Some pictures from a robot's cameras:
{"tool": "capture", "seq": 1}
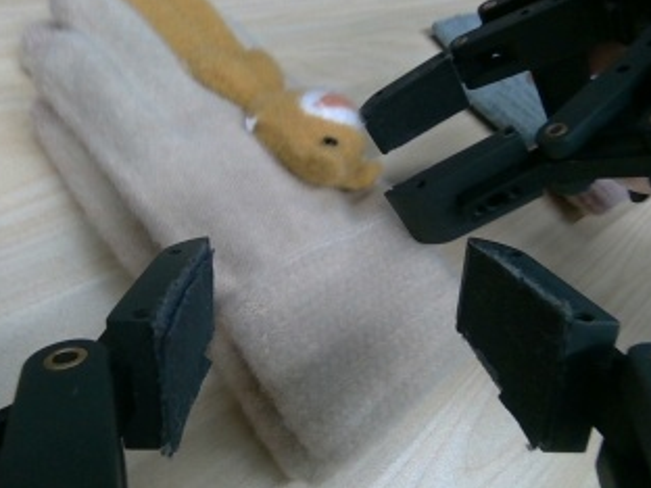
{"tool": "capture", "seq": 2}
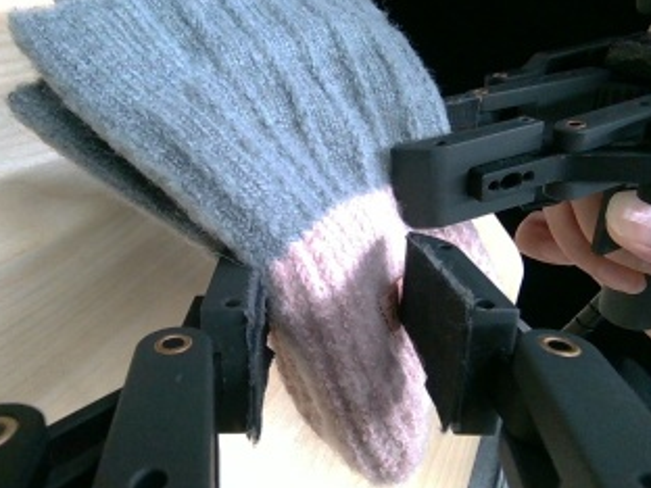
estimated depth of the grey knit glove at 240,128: 0.090 m.
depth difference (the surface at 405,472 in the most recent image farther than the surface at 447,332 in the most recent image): 0.028 m.
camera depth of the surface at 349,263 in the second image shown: 0.098 m.
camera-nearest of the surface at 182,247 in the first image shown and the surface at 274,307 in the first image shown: The surface at 182,247 in the first image shown.
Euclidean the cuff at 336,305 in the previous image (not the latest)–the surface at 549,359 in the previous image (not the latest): 0.069 m.
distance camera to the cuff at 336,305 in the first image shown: 0.134 m.
